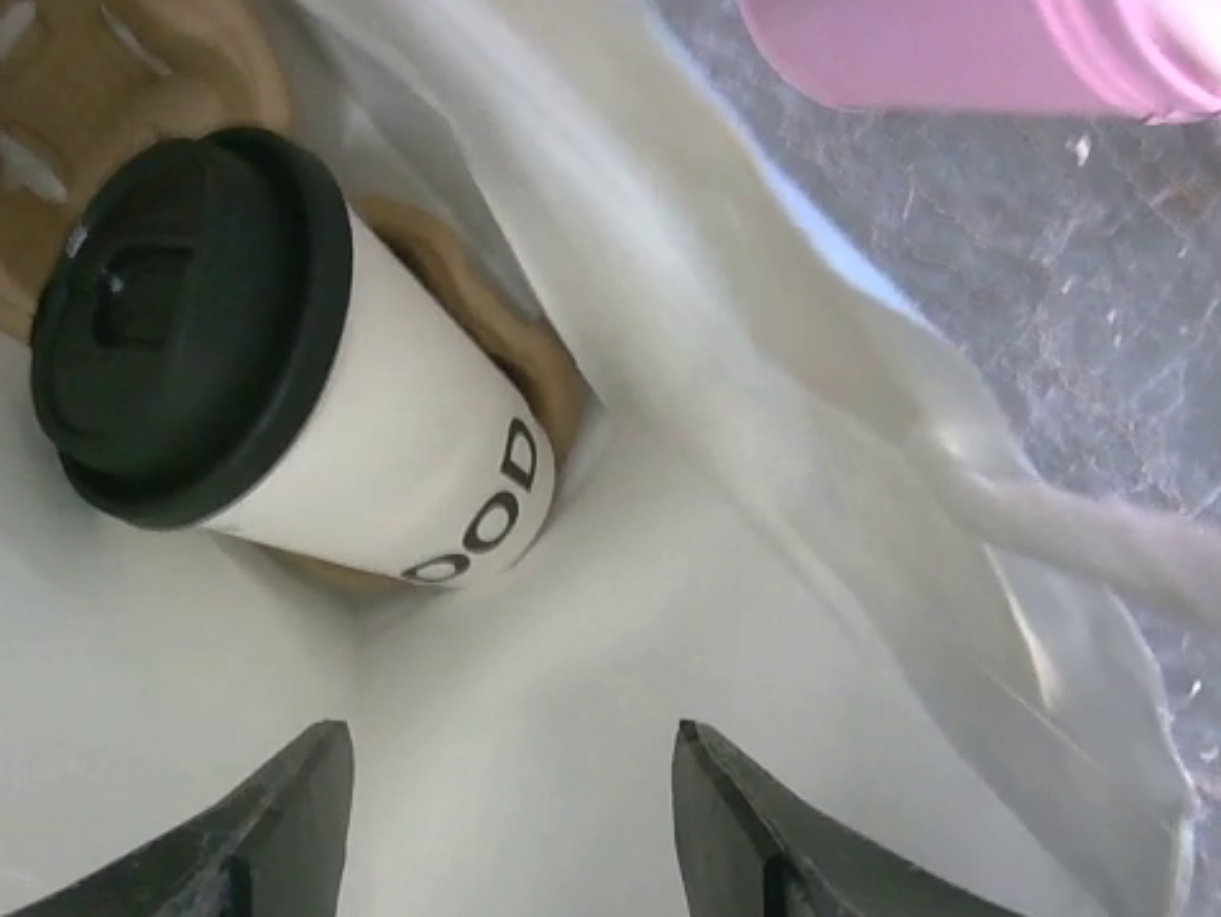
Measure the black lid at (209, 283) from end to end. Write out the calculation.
Real span: about 8.4 cm
Edges: (104, 510), (277, 137)
Span in pixels = sqrt((277 - 104)^2 + (510 - 137)^2) = 411 px
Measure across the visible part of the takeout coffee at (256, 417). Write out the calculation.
Real span: about 8.2 cm
Edges: (135, 522), (416, 280)
Span in pixels = sqrt((416 - 135)^2 + (522 - 280)^2) = 371 px
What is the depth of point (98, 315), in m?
0.203
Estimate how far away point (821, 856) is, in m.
0.092
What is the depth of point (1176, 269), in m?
0.373
